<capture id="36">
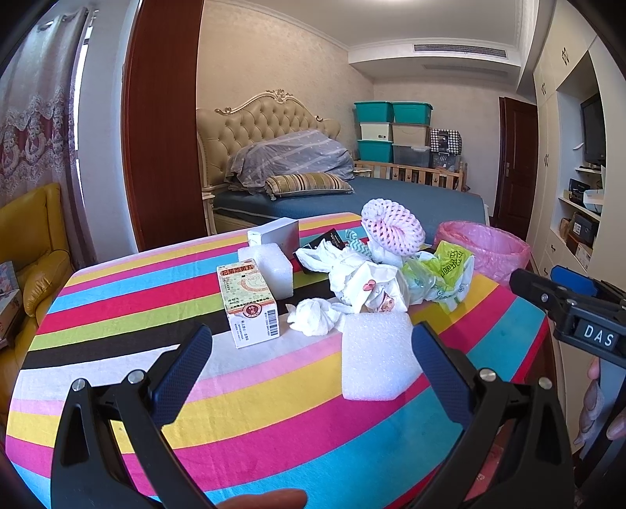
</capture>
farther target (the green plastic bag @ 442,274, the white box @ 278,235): white box
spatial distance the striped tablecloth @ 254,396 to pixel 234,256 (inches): 11.9
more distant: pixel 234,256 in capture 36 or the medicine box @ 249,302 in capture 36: pixel 234,256 in capture 36
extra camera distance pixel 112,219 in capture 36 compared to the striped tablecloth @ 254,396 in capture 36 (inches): 35.2
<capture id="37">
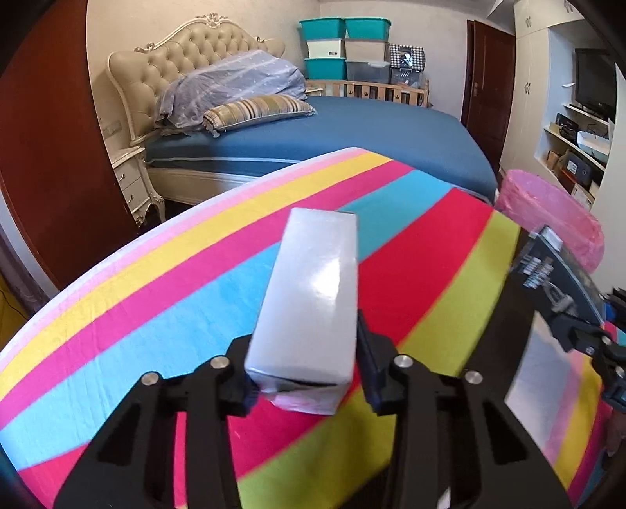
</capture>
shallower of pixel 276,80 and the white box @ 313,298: white box @ 313,298
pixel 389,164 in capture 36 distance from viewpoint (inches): 128.9
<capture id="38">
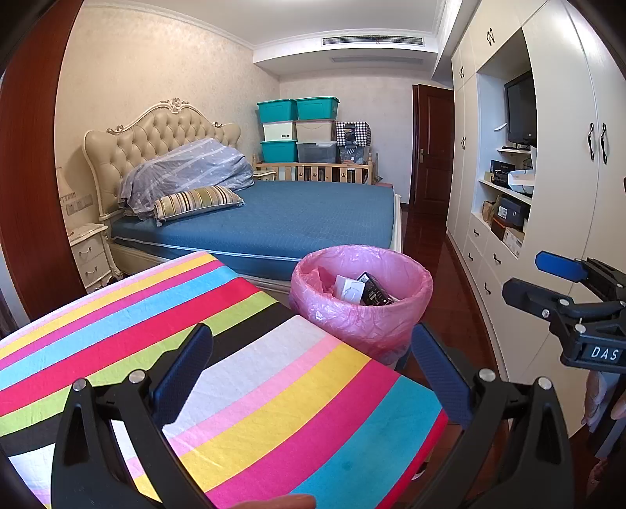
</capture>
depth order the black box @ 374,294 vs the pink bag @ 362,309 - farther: black box
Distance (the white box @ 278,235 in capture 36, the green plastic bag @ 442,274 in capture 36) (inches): 10.0
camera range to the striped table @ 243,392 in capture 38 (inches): 8.9
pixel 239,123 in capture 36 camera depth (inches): 74.6
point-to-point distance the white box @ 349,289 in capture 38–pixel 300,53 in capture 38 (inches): 146.1
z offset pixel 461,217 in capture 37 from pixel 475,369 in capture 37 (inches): 4.6
